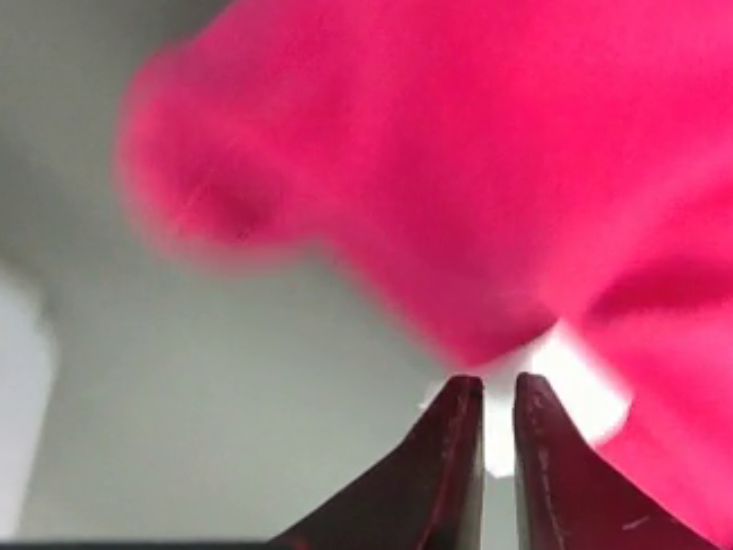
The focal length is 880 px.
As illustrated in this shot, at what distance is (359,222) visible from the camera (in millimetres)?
146

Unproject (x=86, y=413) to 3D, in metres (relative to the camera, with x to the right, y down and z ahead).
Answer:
(-0.067, 0.034, 0.225)

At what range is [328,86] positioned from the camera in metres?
0.127

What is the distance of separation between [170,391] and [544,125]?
0.118 meters

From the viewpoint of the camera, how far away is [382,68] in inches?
4.85

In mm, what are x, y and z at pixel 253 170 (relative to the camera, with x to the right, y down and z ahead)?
(-17, -16, 142)

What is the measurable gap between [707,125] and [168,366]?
0.424 feet

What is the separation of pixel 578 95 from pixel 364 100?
30 millimetres

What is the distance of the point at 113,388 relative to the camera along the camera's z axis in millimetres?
213

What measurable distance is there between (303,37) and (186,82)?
0.075 feet

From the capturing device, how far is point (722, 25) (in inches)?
4.14

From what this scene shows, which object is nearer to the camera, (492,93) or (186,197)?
(492,93)

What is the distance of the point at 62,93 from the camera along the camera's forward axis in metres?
0.148

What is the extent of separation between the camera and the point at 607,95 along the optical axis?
0.385 ft

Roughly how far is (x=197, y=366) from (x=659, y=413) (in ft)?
0.323

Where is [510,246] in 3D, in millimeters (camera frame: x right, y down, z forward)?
(24, -5, 142)

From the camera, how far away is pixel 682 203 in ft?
0.410

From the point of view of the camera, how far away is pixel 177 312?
0.602ft

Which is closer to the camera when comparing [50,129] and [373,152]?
[373,152]

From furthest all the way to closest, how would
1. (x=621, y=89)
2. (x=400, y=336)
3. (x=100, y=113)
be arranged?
1. (x=400, y=336)
2. (x=100, y=113)
3. (x=621, y=89)

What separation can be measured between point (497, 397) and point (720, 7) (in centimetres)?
8.1

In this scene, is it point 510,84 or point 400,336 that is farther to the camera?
point 400,336

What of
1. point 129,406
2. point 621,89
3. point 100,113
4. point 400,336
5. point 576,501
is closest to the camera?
point 576,501
